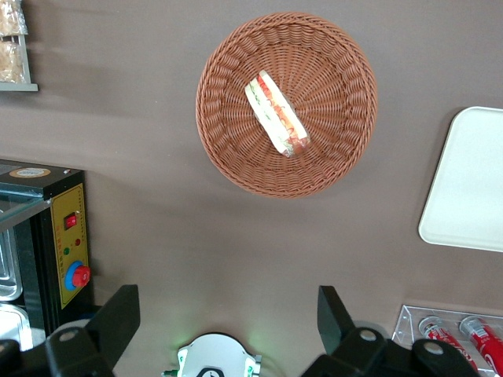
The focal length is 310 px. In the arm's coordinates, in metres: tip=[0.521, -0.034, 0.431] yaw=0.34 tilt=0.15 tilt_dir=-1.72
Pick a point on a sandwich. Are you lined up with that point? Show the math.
Sandwich: at (277, 115)
Spot straight below the gripper: (261, 154)
Gap right in the image: about 0.027 m
Gap up in the image: about 0.075 m
Image right, in the arm's axes = (cos(yaw), sin(yaw)) = (cos(0.34), sin(0.34)) = (0.943, 0.333)
Image up, in the arm's axes = (-sin(yaw), cos(yaw)) = (-0.333, 0.943)
Move = gap right * image right + gap up * image up = 0.027 * (0.943, 0.333) + 0.075 * (-0.333, 0.943) = (0.000, 0.080) m
Goal = tip + move = (0.521, -0.034) + (0.000, 0.080) = (0.521, 0.046) m
Length of the move = sqrt(0.000^2 + 0.080^2) = 0.080 m
Lined up (within 0.02 m)? 0.080 >= 0.02, so no
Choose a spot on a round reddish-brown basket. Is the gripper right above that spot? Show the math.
Round reddish-brown basket: at (236, 157)
Spot straight below the gripper: (261, 154)
Gap right in the image: about -0.046 m
Gap up in the image: about -0.004 m
Image right, in the arm's axes = (cos(yaw), sin(yaw)) = (cos(0.34), sin(0.34)) = (0.943, 0.333)
Image up, in the arm's axes = (-sin(yaw), cos(yaw)) = (-0.333, 0.943)
Move = gap right * image right + gap up * image up = -0.046 * (0.943, 0.333) + (-0.004) * (-0.333, 0.943) = (-0.042, -0.019) m
Goal = tip + move = (0.521, -0.034) + (-0.042, -0.019) = (0.479, -0.053) m
Length of the move = sqrt((-0.042)^2 + (-0.019)^2) = 0.046 m
Lined up (within 0.02 m)? 0.046 >= 0.02, so no
